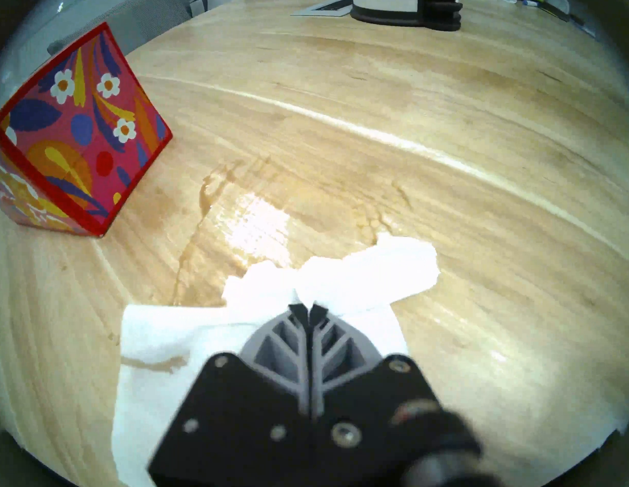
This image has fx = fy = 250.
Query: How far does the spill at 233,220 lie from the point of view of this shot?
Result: around 15.8 cm
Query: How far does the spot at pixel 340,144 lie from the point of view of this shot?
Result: around 18.1 cm
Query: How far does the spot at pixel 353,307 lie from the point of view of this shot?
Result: around 12.1 cm
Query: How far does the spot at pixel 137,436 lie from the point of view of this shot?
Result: around 9.6 cm
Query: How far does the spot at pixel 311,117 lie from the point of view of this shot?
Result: around 20.4 cm
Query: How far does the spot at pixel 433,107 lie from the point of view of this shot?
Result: around 19.1 cm
